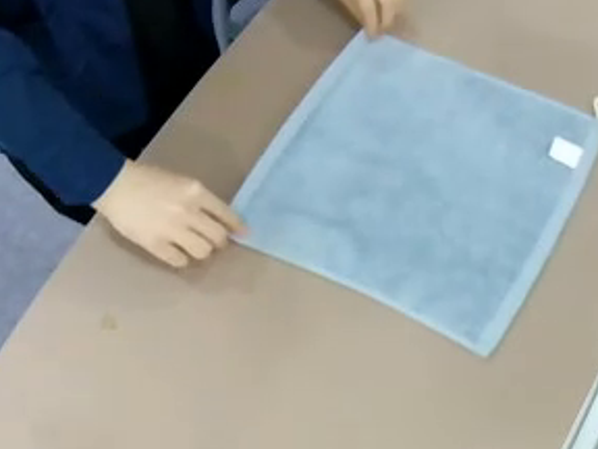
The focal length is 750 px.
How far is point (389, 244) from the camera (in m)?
0.828
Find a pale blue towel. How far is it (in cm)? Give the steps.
Position in the image: (408, 186)
Opposite edges: (290, 118), (553, 242)
Span in the image = √((553 - 290)² + (242 - 118)²) = 291 px
True span ≈ 34.7 cm
Depth = focal length · true span / span in the image = 750 · 34.7 / 291 = 89.4 cm
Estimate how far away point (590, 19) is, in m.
0.938
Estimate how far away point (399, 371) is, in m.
0.780
